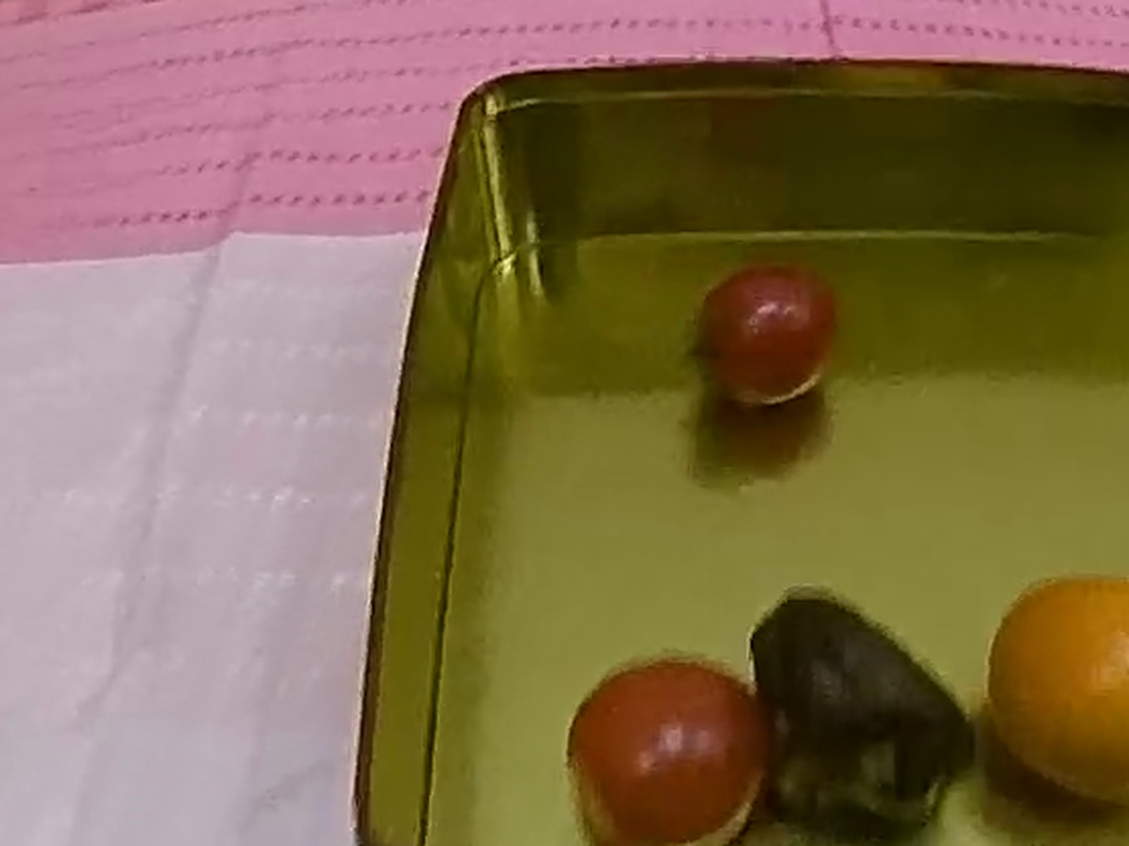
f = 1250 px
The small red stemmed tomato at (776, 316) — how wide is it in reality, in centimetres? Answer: 2.5 cm.
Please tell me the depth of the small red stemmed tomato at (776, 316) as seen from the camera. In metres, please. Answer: 0.233 m.
